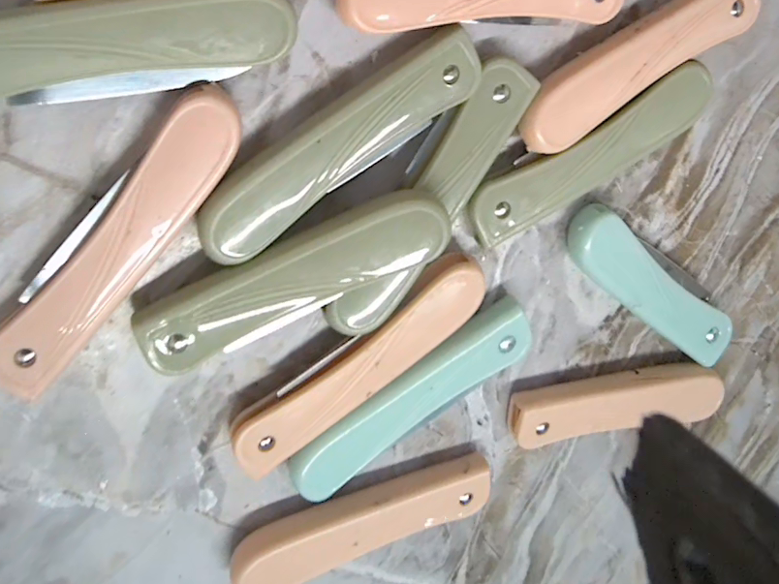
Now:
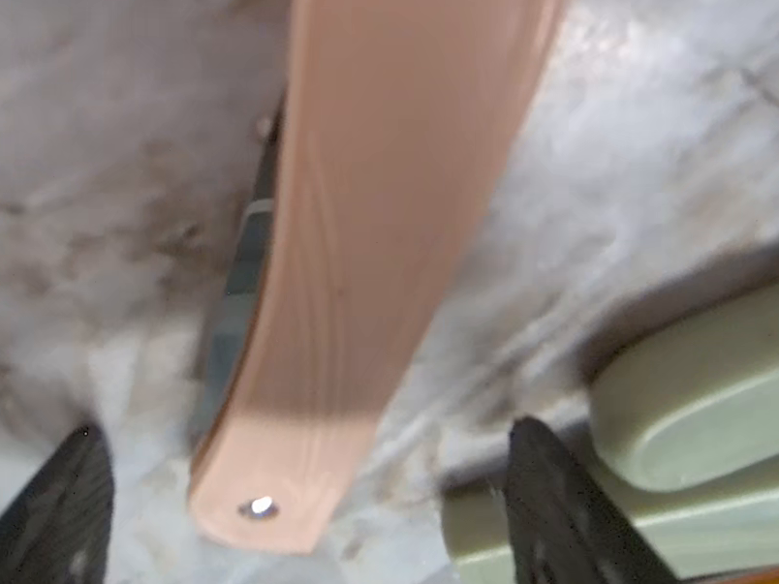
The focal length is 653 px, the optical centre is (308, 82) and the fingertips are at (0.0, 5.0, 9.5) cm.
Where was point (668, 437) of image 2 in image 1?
[222, 223]
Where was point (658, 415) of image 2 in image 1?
[215, 212]
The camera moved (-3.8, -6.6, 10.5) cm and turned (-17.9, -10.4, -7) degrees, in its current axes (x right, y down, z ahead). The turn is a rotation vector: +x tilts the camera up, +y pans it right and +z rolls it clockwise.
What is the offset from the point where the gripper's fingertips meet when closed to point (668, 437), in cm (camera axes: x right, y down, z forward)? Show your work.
Same point in image 1: (222, 223)
Lens distortion: small
With the camera's turn undone = (222, 223) rotated by (17.9, 10.4, 7) degrees = (338, 12)
Shift in y = 12 − 437 = -425 px
Pixels from centre = 12 − 82 = -70 px
Depth = (focal length × move down − pixels from centre × move ahead) ÷ shift = (653 × (-6.6) − (-70) × 10.5) ÷ (-425) = (-4309.8 − (-735)) ÷ (-425) = -3574.8 ÷ (-425) = 8.4 cm
Right of the camera ≈ 4.6 cm
Down from the camera ≈ 4.3 cm
Offset = (right, down, depth) − fingertips = (4.6, 4.3, 8.4) − (0.0, 5.0, 9.5) = (4.6, -0.7, -1.1) cm
Is that point where the fingertips would close? maybe
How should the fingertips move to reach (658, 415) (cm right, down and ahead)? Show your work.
Same point in image 1: (215, 212)
Lens distortion: small
With the camera's turn undone = (215, 212) rotated by (17.9, 10.4, 7) degrees = (333, 1)
Shift in y = 1 − 415 = -414 px
Pixels from centre = 1 − 82 = -81 px
Depth = (focal length × move down − pixels from centre × move ahead) ÷ shift = (653 × (-6.6) − (-81) × 10.5) ÷ (-414) = (-4309.8 − (-850.5)) ÷ (-414) = -3459.3 ÷ (-414) = 8.4 cm
Right of the camera ≈ 4.5 cm
Down from the camera ≈ 4.0 cm
Offset = (right, down, depth) − fingertips = (4.5, 4.0, 8.4) − (0.0, 5.0, 9.5) = (4.5, -1.0, -1.1) cm
Is that point where the fingertips would close? maybe
